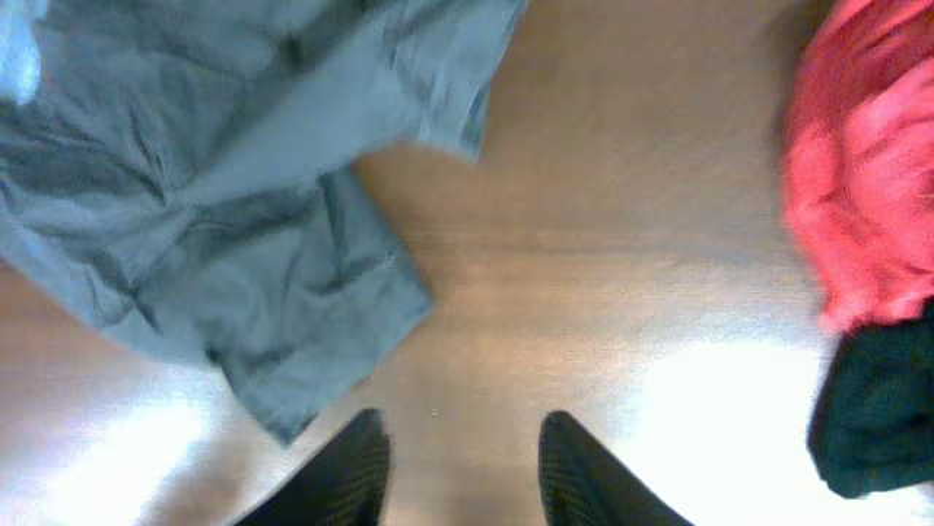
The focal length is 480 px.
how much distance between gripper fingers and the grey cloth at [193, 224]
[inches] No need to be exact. 16 inches
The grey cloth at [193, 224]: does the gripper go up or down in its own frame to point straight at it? down
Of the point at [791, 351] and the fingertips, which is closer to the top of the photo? the point at [791, 351]
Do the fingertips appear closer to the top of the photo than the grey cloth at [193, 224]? no
